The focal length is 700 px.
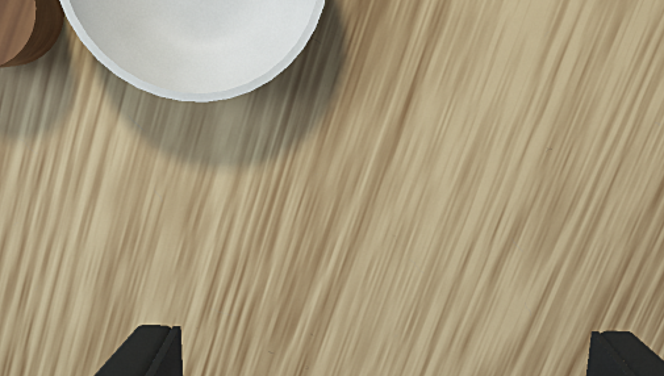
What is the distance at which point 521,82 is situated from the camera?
280 millimetres

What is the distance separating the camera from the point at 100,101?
28.0 centimetres

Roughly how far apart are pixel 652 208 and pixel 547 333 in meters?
0.070

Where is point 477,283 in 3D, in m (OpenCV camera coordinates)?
(0.063, 0.041, 0.298)

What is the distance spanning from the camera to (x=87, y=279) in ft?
0.970

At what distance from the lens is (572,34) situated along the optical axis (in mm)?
276

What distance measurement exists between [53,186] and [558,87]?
0.679 ft

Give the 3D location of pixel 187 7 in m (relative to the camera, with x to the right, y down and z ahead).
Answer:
(-0.054, -0.068, 0.269)

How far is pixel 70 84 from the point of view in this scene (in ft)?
0.913

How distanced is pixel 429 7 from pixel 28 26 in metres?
0.145

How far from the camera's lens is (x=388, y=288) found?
298mm

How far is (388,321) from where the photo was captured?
30.2 cm

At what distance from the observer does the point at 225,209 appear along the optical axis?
0.951 ft

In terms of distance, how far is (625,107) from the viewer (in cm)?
28.3

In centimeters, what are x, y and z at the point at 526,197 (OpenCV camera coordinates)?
(8.2, 0.4, 29.0)
